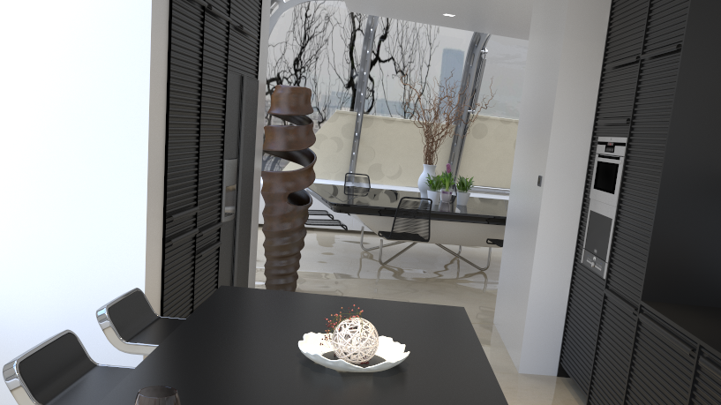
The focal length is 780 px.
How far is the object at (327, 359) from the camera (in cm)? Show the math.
Endpoints: (298, 348), (409, 353)
Real size ≈ 33.7 cm
Size in the image = √((409 - 298)² + (353 - 348)²) = 111 px
Depth = focal length · real size / size in the image = 780 · 33.7 / 111 = 236.8 cm
